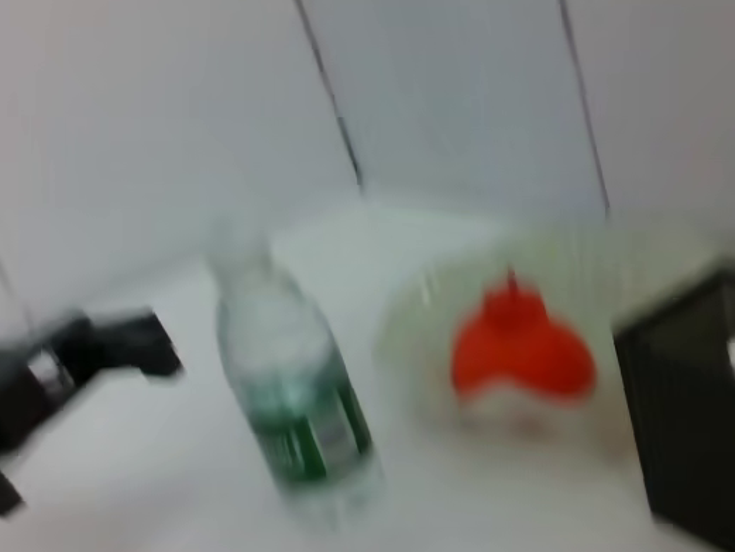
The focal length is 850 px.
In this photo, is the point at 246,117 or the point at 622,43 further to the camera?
the point at 246,117

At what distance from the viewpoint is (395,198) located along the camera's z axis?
962 millimetres

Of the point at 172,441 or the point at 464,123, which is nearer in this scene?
the point at 172,441

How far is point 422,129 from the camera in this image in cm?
87.7

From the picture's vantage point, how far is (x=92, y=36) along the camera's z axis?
85.9 centimetres

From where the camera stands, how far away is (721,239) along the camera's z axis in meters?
0.616

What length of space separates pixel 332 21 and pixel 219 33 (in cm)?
12.1

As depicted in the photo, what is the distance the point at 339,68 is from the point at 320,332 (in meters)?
0.580

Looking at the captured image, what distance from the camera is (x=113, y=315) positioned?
0.882 m

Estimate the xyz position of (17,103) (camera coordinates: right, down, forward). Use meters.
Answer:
(-0.337, -0.166, 0.840)

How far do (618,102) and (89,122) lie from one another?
20.73 inches

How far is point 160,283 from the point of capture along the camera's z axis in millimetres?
932

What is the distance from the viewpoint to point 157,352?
0.434m

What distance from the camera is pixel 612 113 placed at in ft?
2.117

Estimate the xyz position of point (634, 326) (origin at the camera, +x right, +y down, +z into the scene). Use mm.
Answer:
(112, 21, 358)

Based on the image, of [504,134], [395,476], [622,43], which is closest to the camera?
[395,476]

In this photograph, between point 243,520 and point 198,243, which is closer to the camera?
point 243,520

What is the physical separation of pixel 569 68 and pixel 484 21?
0.316ft

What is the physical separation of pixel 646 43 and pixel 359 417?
0.333 meters

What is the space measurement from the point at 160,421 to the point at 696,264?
0.395 metres

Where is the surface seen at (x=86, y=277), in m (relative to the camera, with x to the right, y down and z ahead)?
(-0.295, 0.002, 0.912)

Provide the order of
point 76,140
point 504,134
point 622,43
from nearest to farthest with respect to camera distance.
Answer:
point 622,43 < point 504,134 < point 76,140

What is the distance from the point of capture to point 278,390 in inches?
16.95
